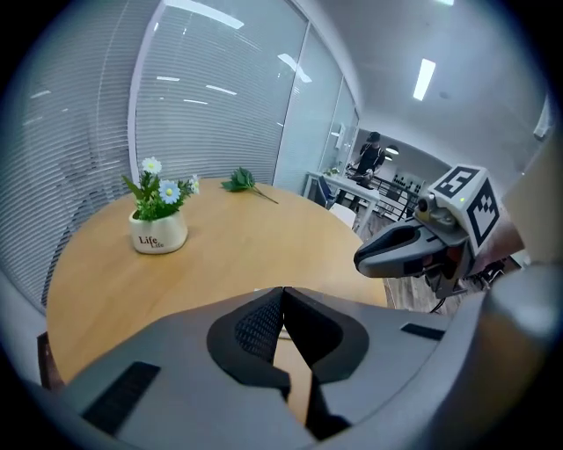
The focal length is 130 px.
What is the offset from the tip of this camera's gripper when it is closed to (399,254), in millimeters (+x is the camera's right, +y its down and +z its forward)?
(129, -20, 13)

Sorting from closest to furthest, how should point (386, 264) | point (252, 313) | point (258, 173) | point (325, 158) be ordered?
point (252, 313), point (386, 264), point (258, 173), point (325, 158)

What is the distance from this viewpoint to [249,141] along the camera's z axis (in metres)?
0.920

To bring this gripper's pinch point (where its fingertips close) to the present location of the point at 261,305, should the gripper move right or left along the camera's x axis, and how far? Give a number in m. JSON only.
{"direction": "left", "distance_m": 0.020}

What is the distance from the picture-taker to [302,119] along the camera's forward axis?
123.6 centimetres

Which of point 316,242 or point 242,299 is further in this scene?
point 316,242

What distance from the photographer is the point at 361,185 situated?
2.009m

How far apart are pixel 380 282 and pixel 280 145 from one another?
134.3 centimetres

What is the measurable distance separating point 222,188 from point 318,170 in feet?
6.479

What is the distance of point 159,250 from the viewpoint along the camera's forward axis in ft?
0.729

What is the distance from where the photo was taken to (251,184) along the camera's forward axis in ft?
2.213

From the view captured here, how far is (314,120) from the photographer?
1417 millimetres

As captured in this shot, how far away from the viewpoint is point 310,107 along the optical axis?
1.227 m

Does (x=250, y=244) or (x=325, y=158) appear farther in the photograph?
(x=325, y=158)

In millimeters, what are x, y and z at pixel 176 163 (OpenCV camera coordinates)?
(-607, -356, 605)

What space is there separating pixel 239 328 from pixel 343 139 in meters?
3.419

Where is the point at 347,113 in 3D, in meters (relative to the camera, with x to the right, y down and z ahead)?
(1.364, -2.319, 2.093)

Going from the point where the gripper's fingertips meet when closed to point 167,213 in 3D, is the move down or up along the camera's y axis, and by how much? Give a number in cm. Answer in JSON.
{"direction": "up", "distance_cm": 7.8}

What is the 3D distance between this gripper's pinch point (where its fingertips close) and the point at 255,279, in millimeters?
160

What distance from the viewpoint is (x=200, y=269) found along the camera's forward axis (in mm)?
234

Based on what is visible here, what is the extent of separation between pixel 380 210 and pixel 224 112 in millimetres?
4482

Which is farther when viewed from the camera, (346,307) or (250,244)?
(250,244)

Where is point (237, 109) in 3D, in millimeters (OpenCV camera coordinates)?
(-303, -789, 703)

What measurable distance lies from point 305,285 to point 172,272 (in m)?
0.268

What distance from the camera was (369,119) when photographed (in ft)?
9.082

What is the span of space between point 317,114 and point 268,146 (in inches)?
37.82

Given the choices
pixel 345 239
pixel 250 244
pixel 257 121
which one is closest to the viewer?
pixel 250 244
